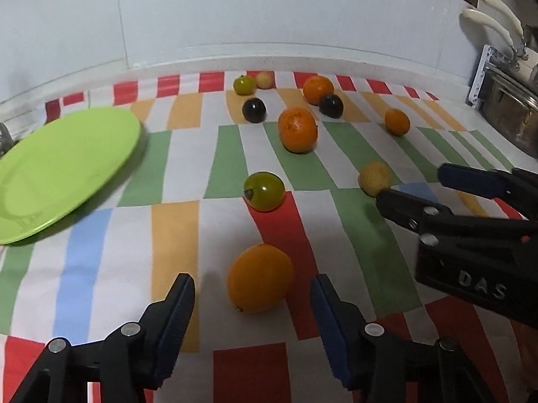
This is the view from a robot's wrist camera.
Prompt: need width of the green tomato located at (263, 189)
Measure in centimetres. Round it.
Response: The green tomato located at (263, 189): about 3 centimetres.

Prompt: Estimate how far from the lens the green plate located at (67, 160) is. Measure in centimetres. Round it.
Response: That's 23 centimetres.

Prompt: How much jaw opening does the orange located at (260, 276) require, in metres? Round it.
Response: Best guess: 0.04 metres.

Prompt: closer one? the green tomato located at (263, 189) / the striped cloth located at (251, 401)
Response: The striped cloth is closer.

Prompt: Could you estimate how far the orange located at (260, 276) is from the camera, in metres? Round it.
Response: Roughly 0.13 metres from the viewpoint.

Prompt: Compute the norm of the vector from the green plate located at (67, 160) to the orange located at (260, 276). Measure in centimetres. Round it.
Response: That's roughly 25 centimetres.

